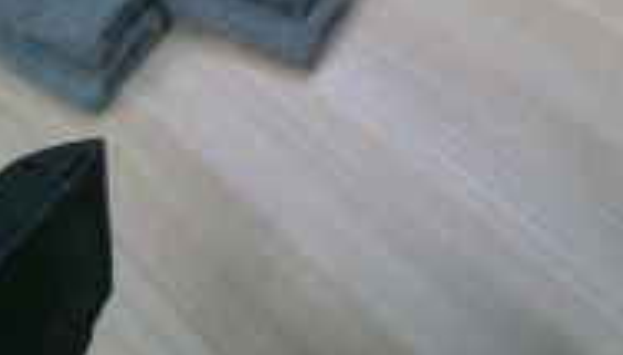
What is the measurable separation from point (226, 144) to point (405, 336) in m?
0.054

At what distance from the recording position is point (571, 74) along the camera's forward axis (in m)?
0.149

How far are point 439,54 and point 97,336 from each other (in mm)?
90

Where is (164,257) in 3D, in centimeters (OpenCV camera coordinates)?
(-2.9, 1.5, 14.2)

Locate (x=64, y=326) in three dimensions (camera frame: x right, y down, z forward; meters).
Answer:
(-0.028, 0.017, 0.084)

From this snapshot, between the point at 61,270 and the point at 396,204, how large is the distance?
7.4 cm

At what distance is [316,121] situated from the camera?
5.97 inches

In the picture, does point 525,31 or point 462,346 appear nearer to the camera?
point 462,346

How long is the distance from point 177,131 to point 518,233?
0.240ft

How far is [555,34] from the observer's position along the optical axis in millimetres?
154

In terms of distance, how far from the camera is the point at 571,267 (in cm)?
13.3

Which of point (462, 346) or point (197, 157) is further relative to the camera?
point (197, 157)

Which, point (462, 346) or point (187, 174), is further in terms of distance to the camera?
point (187, 174)

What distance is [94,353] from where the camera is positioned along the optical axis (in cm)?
13.6

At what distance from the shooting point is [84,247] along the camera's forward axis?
0.089 meters

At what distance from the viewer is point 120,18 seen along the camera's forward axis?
0.507 feet

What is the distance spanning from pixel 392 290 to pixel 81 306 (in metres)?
0.063

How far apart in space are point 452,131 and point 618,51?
4.1 centimetres

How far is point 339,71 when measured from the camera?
0.156m

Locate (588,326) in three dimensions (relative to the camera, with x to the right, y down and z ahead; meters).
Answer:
(0.049, 0.026, 0.128)

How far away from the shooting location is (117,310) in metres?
0.139
